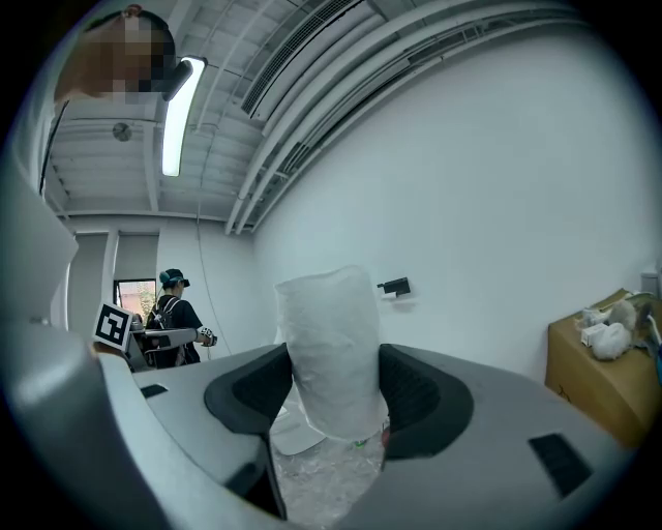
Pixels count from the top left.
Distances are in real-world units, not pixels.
- straight-line distance the point at (232, 138) to the point at (366, 209): 6 feet.
- the point at (364, 151)/the point at (396, 294) closer to camera: The point at (396, 294).
- closest to lens, the point at (321, 186) or the point at (366, 209): The point at (366, 209).
- the point at (241, 299) depth (from camera): 8 feet.
- d(the point at (396, 294), the point at (214, 212)): 10 feet.
- the point at (232, 138) distance from viewpoint: 4 feet.
